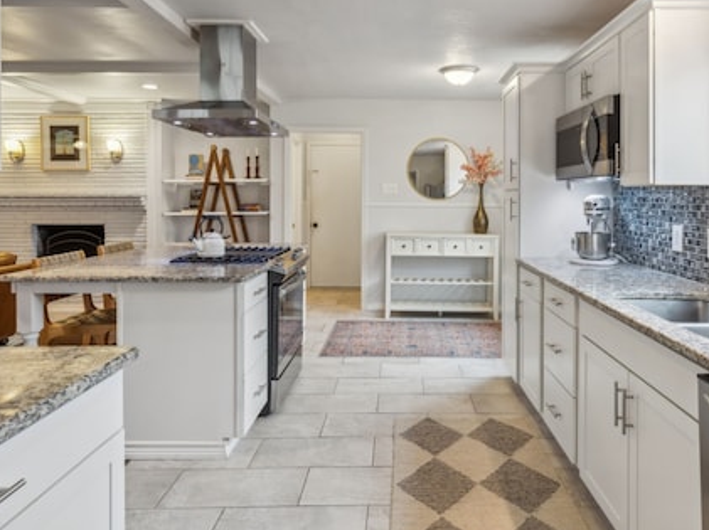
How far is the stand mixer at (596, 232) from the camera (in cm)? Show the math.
Edges: (594, 194), (594, 261)
Real size ≈ 39.0 cm
Size in pixels = 261 − 194 = 67 px
Focal length ≈ 500 px
Distance = focal length × real size ÷ size in pixels = 500 × 39.0 ÷ 67 = 291.0 cm
